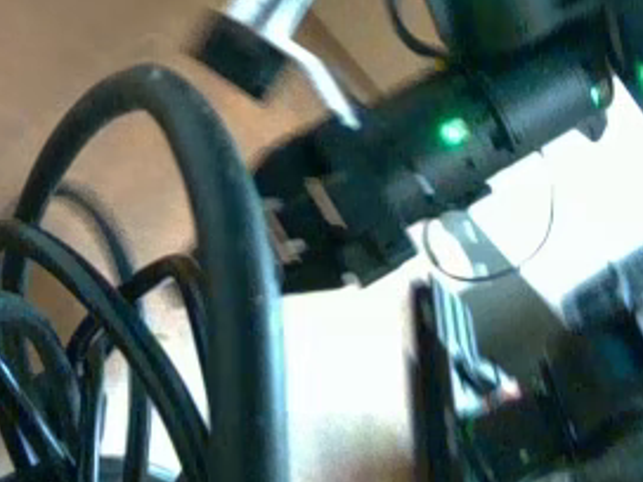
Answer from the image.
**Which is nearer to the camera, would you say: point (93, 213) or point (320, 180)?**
Point (320, 180) is nearer.

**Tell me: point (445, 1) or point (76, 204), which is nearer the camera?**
Point (445, 1), by the look of it.

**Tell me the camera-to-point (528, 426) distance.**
It's about 53.6 centimetres away.

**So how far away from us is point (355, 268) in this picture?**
I'd estimate 31.1 centimetres.

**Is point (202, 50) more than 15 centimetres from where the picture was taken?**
Yep

